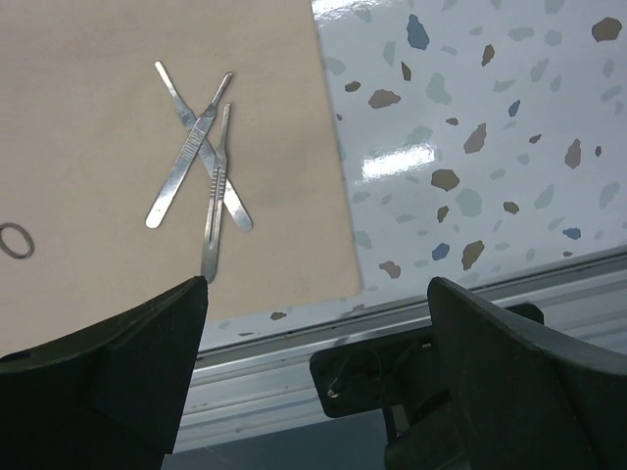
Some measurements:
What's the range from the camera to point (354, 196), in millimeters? ~283 mm
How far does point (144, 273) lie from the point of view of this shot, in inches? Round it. ~12 in
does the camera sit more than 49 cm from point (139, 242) no
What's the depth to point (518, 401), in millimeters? ~83 mm
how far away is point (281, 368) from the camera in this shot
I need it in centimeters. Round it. ~34 cm
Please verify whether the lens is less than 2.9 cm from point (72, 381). no
